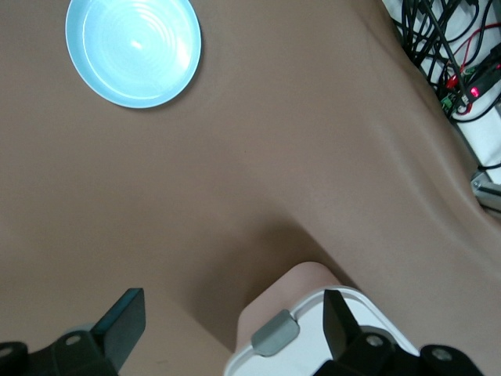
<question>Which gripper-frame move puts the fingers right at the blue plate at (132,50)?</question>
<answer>To get to the blue plate: 16.5 centimetres to the left, 24.2 centimetres up and 29.6 centimetres forward.</answer>
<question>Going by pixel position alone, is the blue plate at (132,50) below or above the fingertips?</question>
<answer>In the image, the blue plate at (132,50) is above the fingertips.</answer>
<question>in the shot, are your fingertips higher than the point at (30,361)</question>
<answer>Yes.</answer>
